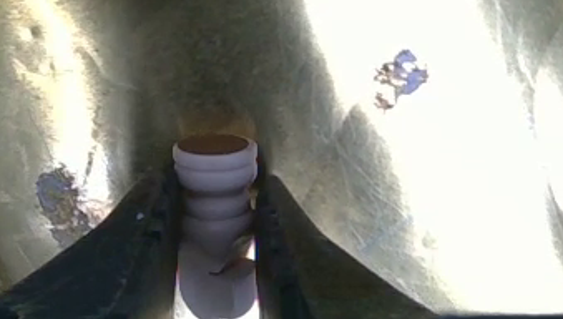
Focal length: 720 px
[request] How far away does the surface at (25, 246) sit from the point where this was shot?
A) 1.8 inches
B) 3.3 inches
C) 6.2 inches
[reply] C) 6.2 inches
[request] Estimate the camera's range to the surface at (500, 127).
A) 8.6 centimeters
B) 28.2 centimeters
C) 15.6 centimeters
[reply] C) 15.6 centimeters
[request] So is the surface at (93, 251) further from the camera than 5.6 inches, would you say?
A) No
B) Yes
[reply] A) No
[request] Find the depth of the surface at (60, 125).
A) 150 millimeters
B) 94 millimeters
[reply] A) 150 millimeters
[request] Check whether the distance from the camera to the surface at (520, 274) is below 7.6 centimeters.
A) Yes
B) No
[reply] B) No
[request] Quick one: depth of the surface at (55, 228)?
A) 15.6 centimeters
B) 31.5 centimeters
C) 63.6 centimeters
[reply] A) 15.6 centimeters
